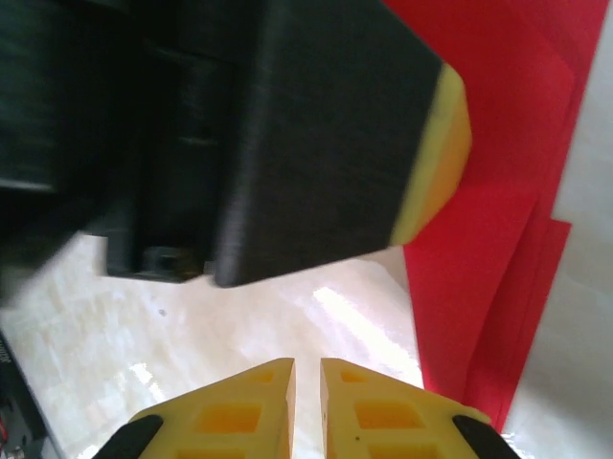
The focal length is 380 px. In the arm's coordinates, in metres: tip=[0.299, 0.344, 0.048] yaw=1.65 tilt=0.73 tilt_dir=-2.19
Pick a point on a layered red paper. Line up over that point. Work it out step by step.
Layered red paper: at (479, 287)
Spot straight below the gripper: (372, 339)
Gap right in the picture ≈ 0.033 m
Gap up in the picture ≈ 0.020 m
Picture right, in the arm's axes = (cos(yaw), sin(yaw)) = (cos(1.65), sin(1.65)) = (-0.079, 0.997)
Picture up, in the arm's axes = (-sin(yaw), cos(yaw)) = (-0.997, -0.079)
Move = gap right × picture right + gap up × picture up = 0.033 × (-0.079, 0.997) + 0.020 × (-0.997, -0.079) = (-0.023, 0.031) m
New position = tip + move = (0.299, 0.344) + (-0.023, 0.031) = (0.276, 0.375) m
Length of the move = √((-0.023)² + 0.031²) = 0.039 m
Already lined up (within 0.02 m)? 0.039 ≥ 0.02, so no
